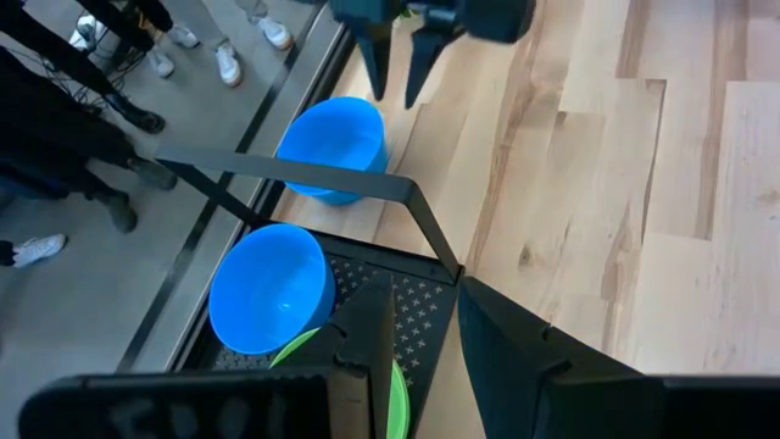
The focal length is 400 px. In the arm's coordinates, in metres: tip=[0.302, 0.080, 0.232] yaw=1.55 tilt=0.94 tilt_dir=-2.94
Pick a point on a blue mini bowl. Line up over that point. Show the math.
Blue mini bowl: at (271, 287)
Going straight down, the gripper lands at: (499, 402)
Error right in the image ≈ -0.207 m
Error up in the image ≈ 0.114 m
Image right, in the arm's axes = (cos(yaw), sin(yaw)) = (cos(1.55), sin(1.55)) = (0.021, 1.000)
Image up, in the arm's axes = (-sin(yaw), cos(yaw)) = (-1.000, 0.021)
Move = error right * image right + error up * image up = -0.207 * (0.021, 1.000) + 0.114 * (-1.000, 0.021) = (-0.118, -0.205) m
Target = tip + move = (0.302, 0.080) + (-0.118, -0.205) = (0.184, -0.125) m
Length of the move = sqrt((-0.118)^2 + (-0.205)^2) = 0.237 m
Lined up already (within 0.02 m)? 0.237 >= 0.02, so no
